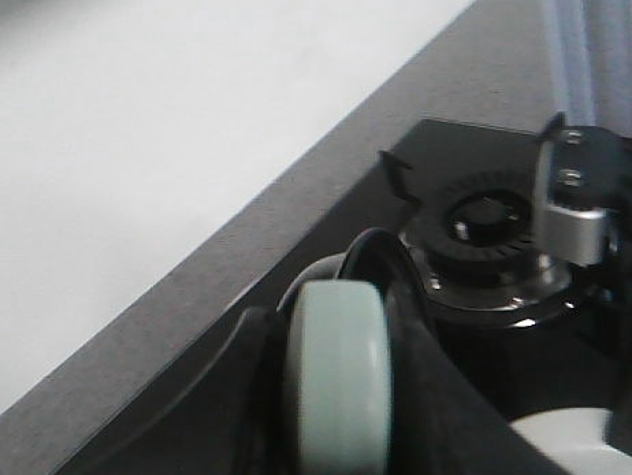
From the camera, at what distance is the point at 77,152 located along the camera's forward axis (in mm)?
562

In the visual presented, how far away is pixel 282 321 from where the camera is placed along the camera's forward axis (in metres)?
0.125

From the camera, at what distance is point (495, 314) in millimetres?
473

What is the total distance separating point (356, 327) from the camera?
101 millimetres

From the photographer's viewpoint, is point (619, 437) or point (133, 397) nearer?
point (619, 437)

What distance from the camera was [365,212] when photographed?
0.639 metres

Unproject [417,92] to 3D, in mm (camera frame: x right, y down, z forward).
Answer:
(121, -173, 789)

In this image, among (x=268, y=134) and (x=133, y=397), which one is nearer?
(x=133, y=397)

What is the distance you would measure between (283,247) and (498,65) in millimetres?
351

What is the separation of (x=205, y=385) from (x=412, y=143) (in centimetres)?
62.8

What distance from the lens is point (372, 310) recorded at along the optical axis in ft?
0.345

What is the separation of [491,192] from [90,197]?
338mm

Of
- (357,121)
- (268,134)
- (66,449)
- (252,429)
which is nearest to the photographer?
(252,429)

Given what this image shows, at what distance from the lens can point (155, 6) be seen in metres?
0.578

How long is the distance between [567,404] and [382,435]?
1.181 feet

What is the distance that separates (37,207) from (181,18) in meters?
0.205

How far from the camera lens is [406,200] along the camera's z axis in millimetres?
618

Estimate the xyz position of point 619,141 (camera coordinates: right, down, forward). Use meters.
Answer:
(0.127, -0.040, 0.278)

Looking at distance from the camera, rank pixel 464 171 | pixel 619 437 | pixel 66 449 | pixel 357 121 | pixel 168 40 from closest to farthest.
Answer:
pixel 619 437 < pixel 66 449 < pixel 168 40 < pixel 464 171 < pixel 357 121

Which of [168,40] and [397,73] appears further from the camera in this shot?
[397,73]

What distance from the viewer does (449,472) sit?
74mm

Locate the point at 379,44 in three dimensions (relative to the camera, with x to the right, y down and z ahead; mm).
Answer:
(77, -234, 803)

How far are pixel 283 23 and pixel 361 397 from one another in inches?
25.20
